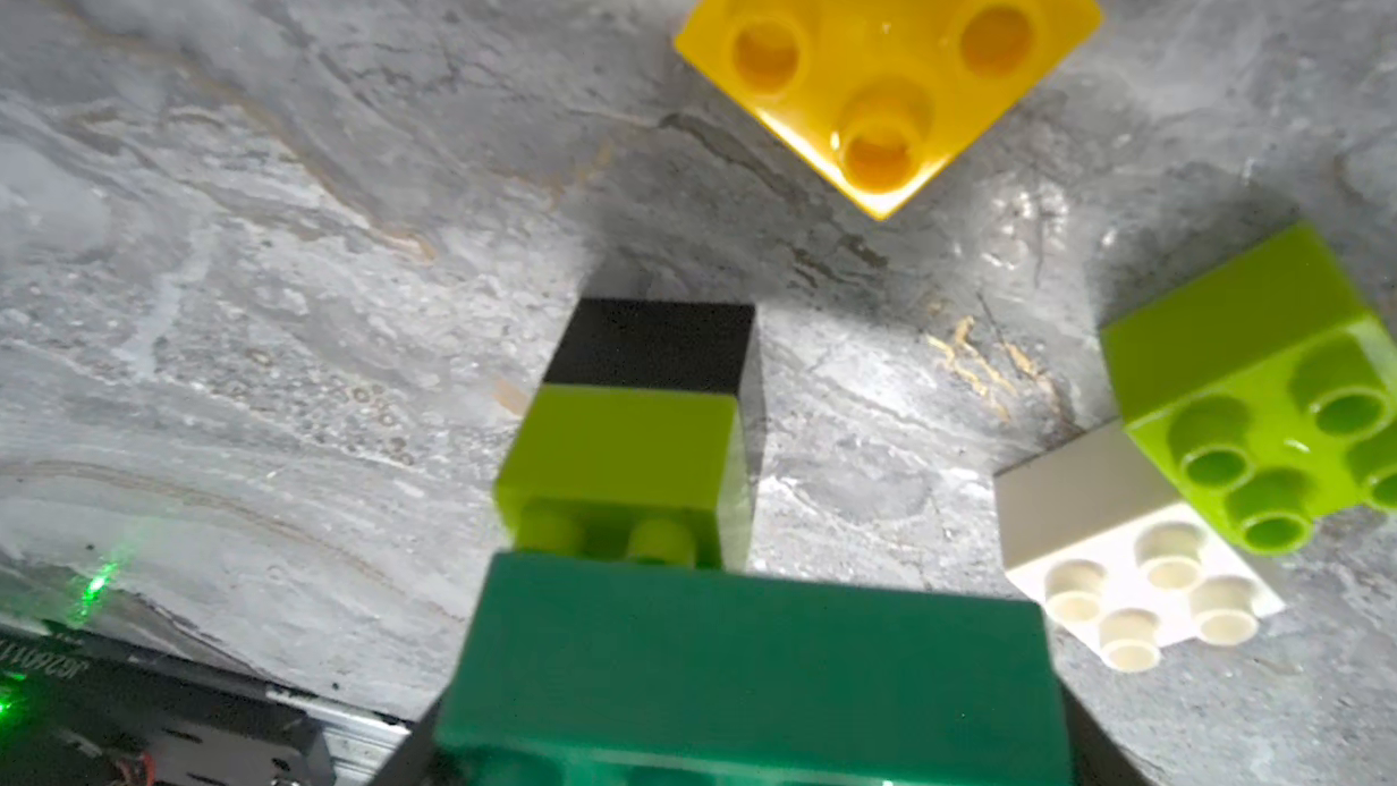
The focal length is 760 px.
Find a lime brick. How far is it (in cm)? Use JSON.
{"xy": [1279, 407], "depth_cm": 10.1}
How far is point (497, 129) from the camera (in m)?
0.113
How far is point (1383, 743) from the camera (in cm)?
17.6
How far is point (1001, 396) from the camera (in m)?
0.131
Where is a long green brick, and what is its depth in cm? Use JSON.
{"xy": [696, 715], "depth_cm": 7.0}
